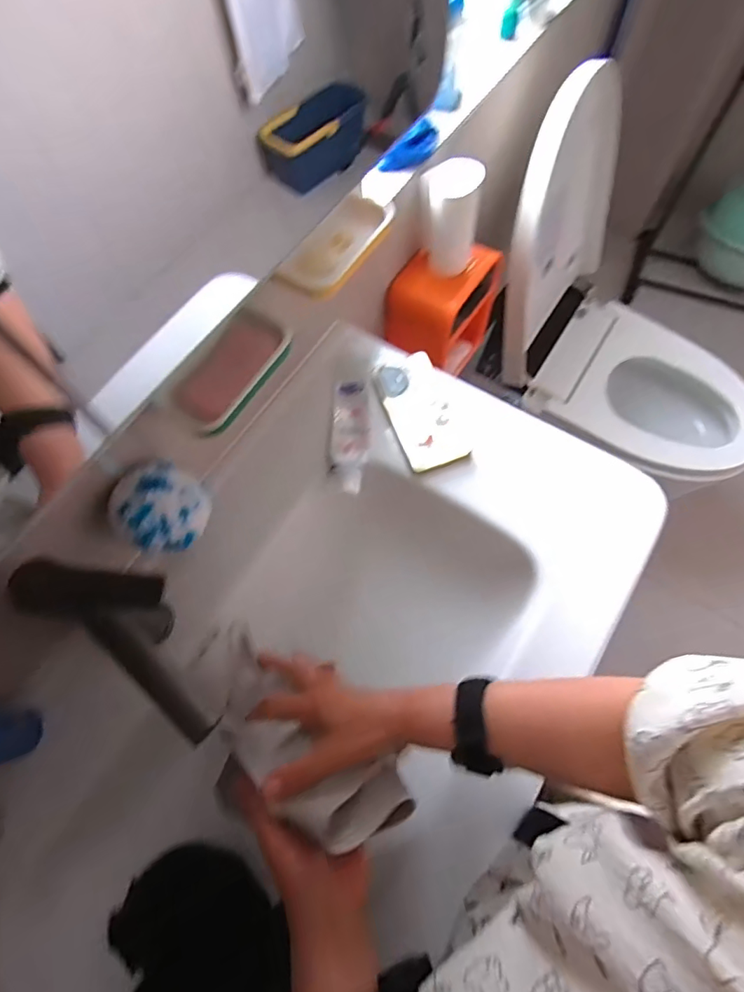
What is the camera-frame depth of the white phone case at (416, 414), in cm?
61.7
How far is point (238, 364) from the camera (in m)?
0.438
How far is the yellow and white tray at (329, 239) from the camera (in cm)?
49.2
